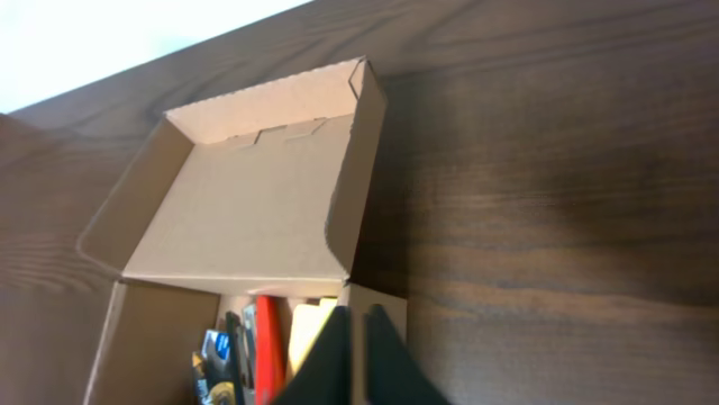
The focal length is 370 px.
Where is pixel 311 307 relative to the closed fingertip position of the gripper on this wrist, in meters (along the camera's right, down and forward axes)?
(-0.035, 0.049, 0.190)

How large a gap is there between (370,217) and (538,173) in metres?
0.13

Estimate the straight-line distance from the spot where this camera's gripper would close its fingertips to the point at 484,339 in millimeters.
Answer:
175

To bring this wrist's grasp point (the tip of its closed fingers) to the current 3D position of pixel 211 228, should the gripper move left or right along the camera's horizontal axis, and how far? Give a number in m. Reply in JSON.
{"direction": "left", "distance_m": 0.100}

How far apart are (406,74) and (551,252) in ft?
0.64

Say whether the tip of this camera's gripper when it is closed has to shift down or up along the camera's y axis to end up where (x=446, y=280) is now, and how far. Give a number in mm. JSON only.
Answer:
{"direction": "down", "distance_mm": 22}

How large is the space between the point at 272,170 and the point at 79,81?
598mm

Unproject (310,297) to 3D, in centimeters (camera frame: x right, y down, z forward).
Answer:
(-3.6, 7.7, 28.9)

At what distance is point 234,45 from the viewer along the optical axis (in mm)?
470

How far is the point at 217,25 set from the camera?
48.4 cm

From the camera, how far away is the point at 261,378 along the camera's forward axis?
0.863 ft

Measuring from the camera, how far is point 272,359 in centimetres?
27.1

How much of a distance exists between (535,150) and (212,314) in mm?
305

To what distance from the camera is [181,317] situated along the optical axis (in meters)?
0.30

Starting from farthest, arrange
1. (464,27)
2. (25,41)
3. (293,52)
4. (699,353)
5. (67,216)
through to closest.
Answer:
1. (25,41)
2. (67,216)
3. (293,52)
4. (464,27)
5. (699,353)

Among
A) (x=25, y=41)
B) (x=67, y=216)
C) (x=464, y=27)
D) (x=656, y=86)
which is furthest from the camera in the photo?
(x=25, y=41)

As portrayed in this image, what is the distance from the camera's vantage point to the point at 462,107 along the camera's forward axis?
0.30m

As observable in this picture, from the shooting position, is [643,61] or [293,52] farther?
[293,52]

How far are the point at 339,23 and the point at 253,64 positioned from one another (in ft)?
0.39

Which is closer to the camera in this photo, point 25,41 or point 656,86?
point 656,86

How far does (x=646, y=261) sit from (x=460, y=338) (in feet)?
0.40

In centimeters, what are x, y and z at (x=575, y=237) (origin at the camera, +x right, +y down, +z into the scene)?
(14.1, 2.4, 23.3)

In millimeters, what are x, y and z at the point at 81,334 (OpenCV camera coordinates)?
(-320, 156, 421)

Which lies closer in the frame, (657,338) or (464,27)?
(657,338)

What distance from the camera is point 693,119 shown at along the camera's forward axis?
225mm

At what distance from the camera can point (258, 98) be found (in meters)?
0.27

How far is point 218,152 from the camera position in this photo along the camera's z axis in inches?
11.92
